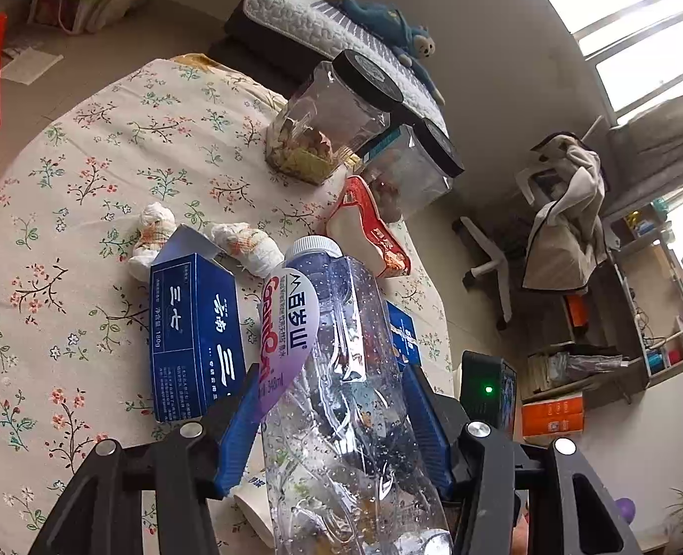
What is the depth value of the bottle @ 341,389? Reply in plain English.
=> The depth of the bottle @ 341,389 is 0.098 meters.
What is the depth value of the point at 289,155? Reply in plain English.
=> The depth of the point at 289,155 is 0.351 meters.
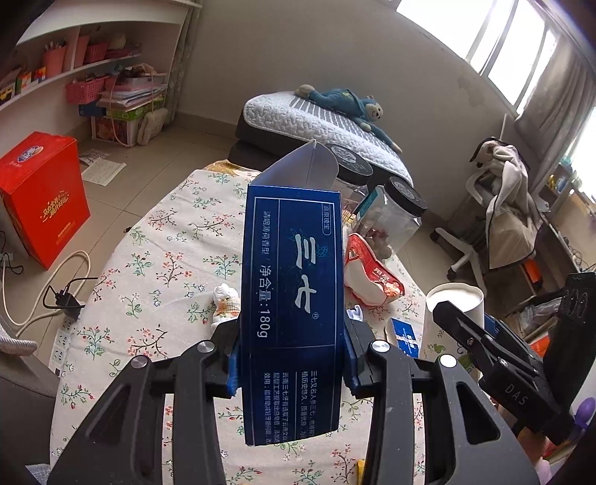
What is the depth value of the point at 389,91? Reply in plain English.
=> The depth of the point at 389,91 is 0.906 meters.
What is the depth value of the small blue packet @ 405,336? Reply in plain English.
=> The depth of the small blue packet @ 405,336 is 0.332 meters.
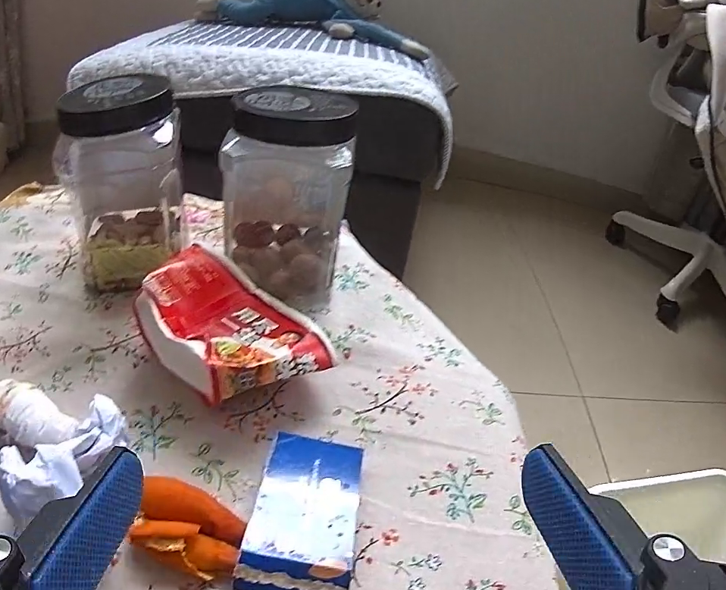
What is the depth value of the white bin @ 692,518? Reply in plain English.
=> The depth of the white bin @ 692,518 is 0.318 meters.
What is the depth value of the orange peel @ 184,529? Reply in plain English.
=> The depth of the orange peel @ 184,529 is 0.207 meters.
